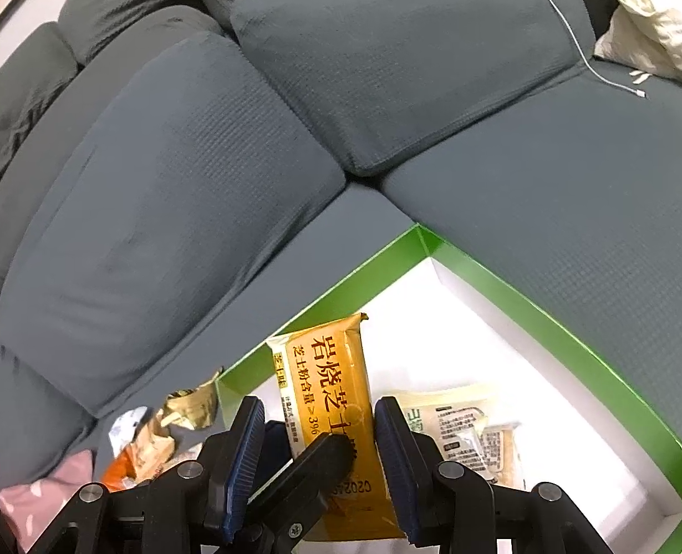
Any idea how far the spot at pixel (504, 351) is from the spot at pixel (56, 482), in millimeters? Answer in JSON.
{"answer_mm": 839}
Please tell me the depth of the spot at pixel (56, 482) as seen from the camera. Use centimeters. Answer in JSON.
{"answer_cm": 43.0}
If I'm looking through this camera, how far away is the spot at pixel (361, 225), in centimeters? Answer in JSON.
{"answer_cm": 44.7}
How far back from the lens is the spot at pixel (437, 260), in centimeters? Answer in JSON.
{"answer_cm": 26.7}
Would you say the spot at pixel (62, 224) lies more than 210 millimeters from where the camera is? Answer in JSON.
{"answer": true}
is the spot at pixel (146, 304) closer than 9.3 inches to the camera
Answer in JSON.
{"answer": false}
